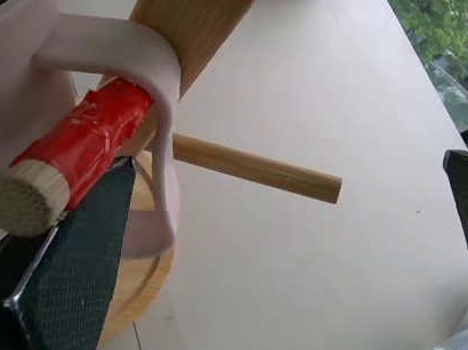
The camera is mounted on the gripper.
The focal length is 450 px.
For the red-taped peg at [79, 153], the width is 0.010 metres.
Seen from the camera, the red-taped peg at [79, 153] lies at a depth of 0.067 metres.
